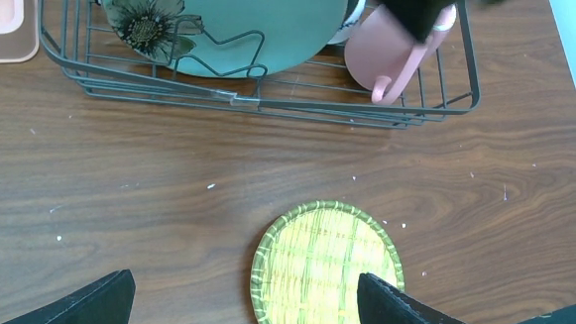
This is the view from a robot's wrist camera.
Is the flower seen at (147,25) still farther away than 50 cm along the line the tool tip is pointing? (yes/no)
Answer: no
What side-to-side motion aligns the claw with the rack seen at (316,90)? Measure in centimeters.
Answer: Approximately 7.3 cm to the right.
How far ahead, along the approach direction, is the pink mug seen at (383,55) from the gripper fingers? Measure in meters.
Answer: 0.323 m from the fingertips.
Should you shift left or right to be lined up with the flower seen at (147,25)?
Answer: Left, judging by the image.
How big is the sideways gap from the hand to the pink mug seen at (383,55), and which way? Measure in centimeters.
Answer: Probably 13.7 cm to the right.
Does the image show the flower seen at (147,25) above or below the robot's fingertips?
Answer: The flower seen at (147,25) appears above the robot's fingertips in the image.
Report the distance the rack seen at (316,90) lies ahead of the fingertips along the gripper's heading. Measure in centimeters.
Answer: Approx. 34.3 cm.
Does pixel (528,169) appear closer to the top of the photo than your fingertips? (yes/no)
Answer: Yes.
